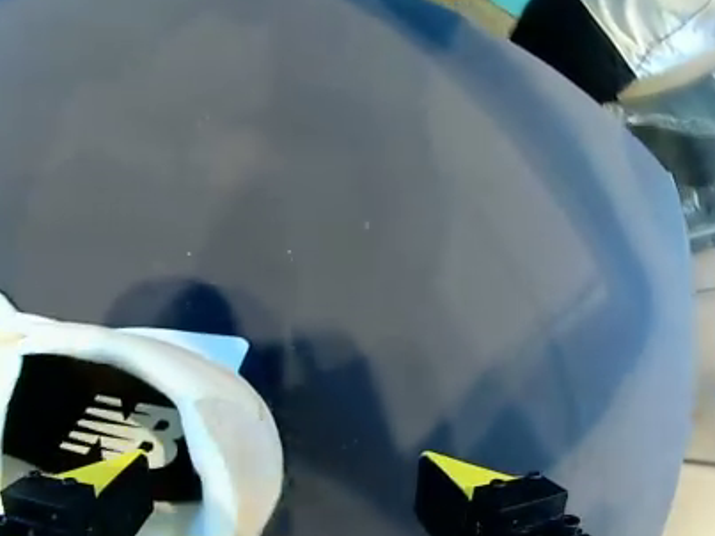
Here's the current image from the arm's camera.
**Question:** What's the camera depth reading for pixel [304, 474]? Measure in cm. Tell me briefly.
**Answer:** 18.4 centimetres, roughly.

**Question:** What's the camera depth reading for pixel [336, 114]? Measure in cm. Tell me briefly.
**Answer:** 24.0 centimetres, roughly.

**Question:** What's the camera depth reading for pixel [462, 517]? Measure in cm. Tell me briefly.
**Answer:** 7.5 centimetres, roughly.

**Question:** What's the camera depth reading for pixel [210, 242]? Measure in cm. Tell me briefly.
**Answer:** 19.3 centimetres, roughly.

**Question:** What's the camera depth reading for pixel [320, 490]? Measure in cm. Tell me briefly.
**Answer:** 18.5 centimetres, roughly.

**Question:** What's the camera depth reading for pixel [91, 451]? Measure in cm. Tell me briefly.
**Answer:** 11.6 centimetres, roughly.

